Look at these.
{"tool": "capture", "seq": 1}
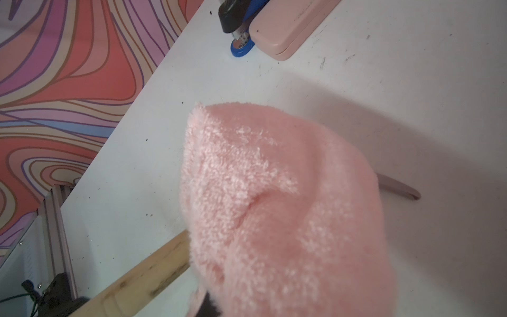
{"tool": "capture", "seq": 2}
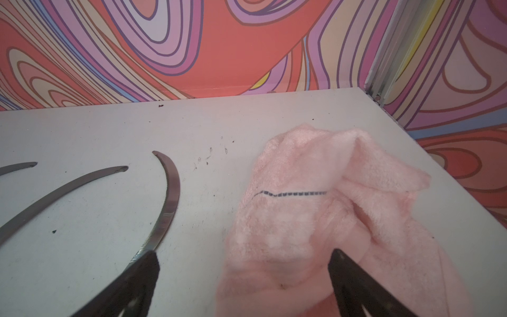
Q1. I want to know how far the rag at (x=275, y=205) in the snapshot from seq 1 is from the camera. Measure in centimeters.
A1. 6.3

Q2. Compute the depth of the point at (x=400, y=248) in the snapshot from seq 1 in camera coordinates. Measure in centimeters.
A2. 14.9

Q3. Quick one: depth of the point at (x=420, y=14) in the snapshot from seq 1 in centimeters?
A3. 19.2

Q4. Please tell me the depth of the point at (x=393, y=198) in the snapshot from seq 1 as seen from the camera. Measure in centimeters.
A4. 15.9

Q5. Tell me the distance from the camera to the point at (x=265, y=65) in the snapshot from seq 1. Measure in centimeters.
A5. 26.2

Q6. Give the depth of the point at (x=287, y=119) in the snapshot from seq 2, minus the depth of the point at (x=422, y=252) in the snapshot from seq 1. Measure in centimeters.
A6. 17.6

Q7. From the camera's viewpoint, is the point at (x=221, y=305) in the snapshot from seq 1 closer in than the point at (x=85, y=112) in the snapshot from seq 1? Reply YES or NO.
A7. YES

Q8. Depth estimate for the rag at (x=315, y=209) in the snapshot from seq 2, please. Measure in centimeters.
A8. 12.5

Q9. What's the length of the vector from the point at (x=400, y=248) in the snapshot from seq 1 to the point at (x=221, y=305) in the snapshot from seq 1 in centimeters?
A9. 16.6

